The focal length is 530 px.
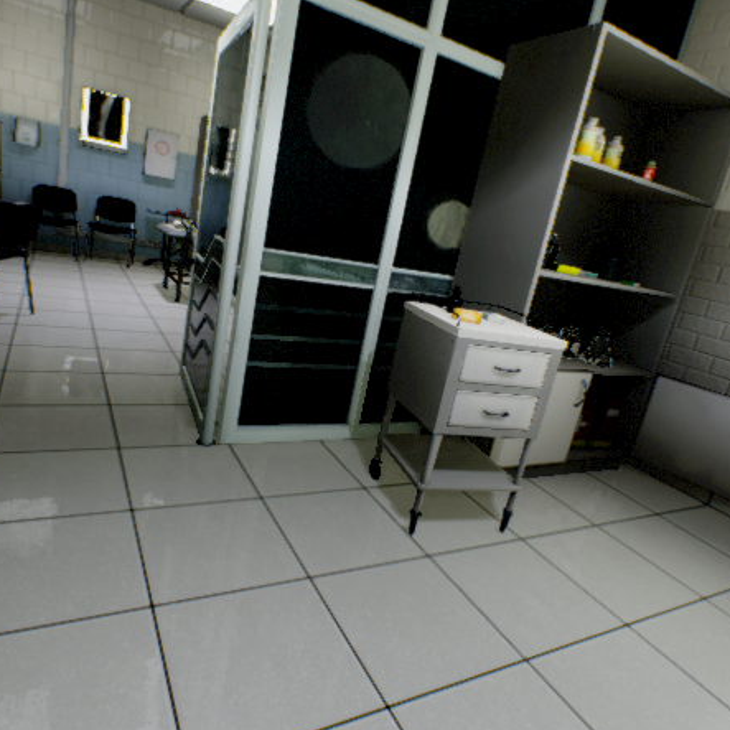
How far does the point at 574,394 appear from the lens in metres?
2.82

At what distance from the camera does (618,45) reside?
7.55 ft

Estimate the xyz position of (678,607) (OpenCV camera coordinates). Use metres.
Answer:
(1.18, 0.91, 2.06)

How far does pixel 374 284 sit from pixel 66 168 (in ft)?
19.3

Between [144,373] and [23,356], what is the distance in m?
0.70

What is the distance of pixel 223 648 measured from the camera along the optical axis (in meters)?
1.43

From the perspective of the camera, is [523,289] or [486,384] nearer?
[486,384]

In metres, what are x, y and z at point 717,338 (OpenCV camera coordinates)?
(1.99, -0.15, 3.07)

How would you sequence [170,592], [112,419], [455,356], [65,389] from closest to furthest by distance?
1. [170,592]
2. [455,356]
3. [112,419]
4. [65,389]

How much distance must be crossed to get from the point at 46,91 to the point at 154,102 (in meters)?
1.26

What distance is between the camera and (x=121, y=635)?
140 centimetres

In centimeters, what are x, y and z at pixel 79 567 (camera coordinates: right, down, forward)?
(-87, 62, 159)

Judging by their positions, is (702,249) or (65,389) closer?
(65,389)

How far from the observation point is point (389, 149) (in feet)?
8.29

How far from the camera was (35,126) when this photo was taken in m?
6.22

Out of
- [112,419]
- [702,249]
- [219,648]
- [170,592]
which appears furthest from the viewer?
[702,249]

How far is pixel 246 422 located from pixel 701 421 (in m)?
2.49

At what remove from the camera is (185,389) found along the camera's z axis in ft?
10.2

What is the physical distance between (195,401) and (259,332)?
60 centimetres

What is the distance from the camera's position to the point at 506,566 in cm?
208

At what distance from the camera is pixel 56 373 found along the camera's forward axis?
299cm

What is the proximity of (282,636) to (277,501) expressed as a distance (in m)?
0.71

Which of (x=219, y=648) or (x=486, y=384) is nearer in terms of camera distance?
(x=219, y=648)
